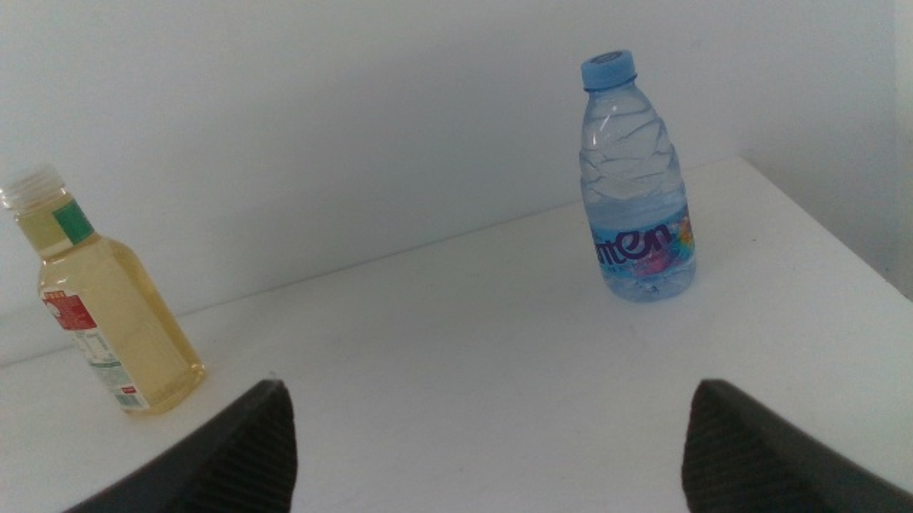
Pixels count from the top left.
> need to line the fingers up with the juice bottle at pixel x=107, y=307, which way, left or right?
Left.
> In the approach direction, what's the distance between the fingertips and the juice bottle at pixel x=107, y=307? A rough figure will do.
334mm.
